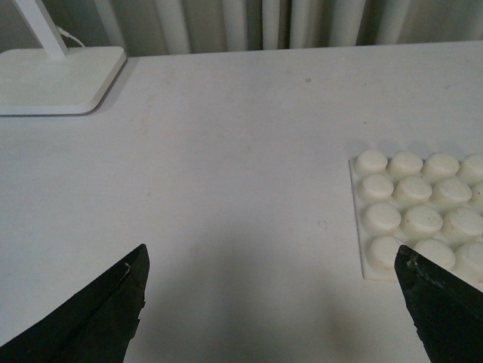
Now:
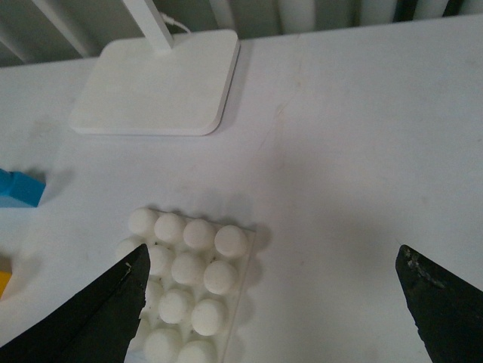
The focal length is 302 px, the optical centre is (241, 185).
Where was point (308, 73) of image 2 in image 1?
[177, 77]
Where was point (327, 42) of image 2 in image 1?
[195, 60]
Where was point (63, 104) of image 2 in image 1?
out of view
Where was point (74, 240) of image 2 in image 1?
out of view
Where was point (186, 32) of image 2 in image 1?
[80, 46]
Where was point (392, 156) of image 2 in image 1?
[229, 123]
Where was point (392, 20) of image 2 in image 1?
[246, 51]
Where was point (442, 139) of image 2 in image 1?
[265, 113]
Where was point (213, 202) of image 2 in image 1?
[80, 159]
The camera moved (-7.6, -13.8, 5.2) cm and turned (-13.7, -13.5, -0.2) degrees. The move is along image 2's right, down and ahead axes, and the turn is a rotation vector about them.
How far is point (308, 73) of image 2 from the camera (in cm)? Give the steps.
Match in image 1: (177, 77)
Lens distortion: small
Without the rotation = (177, 77) rotated by (13.7, 13.5, 0.2) degrees = (247, -10)
Disparity in y = -10 - 73 = -83 px
Pixels from centre = -10 - 185 = -195 px
Depth = (focal length * move down - pixels from centre * move ahead) / disparity = (302 * (-13.8) - (-195) * 5.2) / (-83) = (-4167.6 - (-1014)) / (-83) = -3153.6 / (-83) = 38.0 cm
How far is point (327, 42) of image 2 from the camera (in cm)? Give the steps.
Match in image 1: (195, 60)
Lens distortion: small
Without the rotation = (195, 60) rotated by (13.7, 13.5, 0.2) degrees = (266, -35)
Disparity in y = -35 - 42 = -77 px
Pixels from centre = -35 - 185 = -220 px
Depth = (focal length * move down - pixels from centre * move ahead) / disparity = (302 * (-13.8) - (-220) * 5.2) / (-77) = (-4167.6 - (-1144)) / (-77) = -3023.6 / (-77) = 39.3 cm
